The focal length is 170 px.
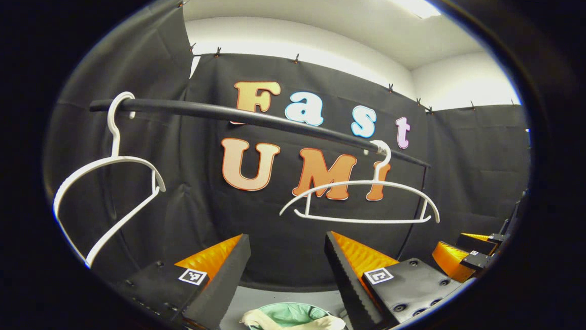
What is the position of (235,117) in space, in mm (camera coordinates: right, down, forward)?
(-64, -61, 165)

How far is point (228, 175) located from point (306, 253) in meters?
0.755

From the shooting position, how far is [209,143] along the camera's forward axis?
2.807 feet

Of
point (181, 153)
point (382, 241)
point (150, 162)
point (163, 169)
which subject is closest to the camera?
point (150, 162)

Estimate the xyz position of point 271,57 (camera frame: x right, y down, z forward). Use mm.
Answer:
(-142, -855, 899)

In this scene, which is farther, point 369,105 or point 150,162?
point 369,105

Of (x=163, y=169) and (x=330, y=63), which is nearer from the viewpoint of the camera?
(x=163, y=169)

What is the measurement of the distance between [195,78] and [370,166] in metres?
1.290

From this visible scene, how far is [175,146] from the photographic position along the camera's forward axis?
70.8 centimetres

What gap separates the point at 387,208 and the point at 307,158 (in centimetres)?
64.0

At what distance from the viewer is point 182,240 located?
0.686 meters

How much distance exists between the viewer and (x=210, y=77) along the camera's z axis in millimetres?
819

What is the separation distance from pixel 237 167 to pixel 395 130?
105.2cm

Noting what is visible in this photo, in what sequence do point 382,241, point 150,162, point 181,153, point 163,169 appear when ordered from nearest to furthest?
point 150,162 < point 163,169 < point 181,153 < point 382,241

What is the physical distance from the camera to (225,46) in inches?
33.69

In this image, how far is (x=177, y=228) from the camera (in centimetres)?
67.0

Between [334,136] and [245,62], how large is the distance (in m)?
1.049

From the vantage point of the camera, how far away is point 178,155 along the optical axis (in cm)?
73.7

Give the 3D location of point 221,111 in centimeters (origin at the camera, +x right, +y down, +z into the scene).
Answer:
(-7.7, -6.6, 15.6)

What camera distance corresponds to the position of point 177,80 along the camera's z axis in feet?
2.060

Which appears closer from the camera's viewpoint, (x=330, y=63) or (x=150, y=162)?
(x=150, y=162)

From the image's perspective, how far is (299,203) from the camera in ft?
2.988

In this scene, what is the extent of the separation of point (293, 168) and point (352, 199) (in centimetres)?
42.7
